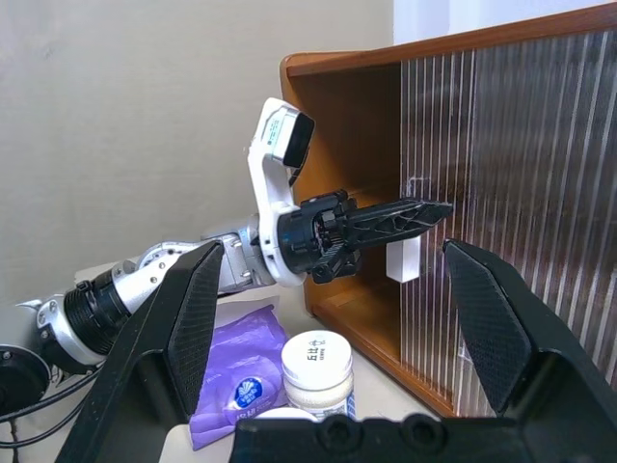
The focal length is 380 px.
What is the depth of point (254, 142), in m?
0.259
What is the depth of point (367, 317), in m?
0.430
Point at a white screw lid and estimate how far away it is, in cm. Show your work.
Location: (318, 359)
Edges: (283, 364), (351, 356)
Size in the image = sqrt((351 - 283)^2 + (364 - 356)^2) = 68 px
Physical size: about 4.9 cm
Depth = focal length * physical size / size in the image = 380 * 4.9 / 68 = 27.4 cm
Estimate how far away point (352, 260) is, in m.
0.263
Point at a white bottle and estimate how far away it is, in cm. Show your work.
Location: (318, 380)
Edges: (284, 376), (352, 373)
Size in the image = sqrt((352 - 284)^2 + (376 - 373)^2) = 68 px
Physical size: about 4.8 cm
Depth = focal length * physical size / size in the image = 380 * 4.8 / 68 = 26.8 cm
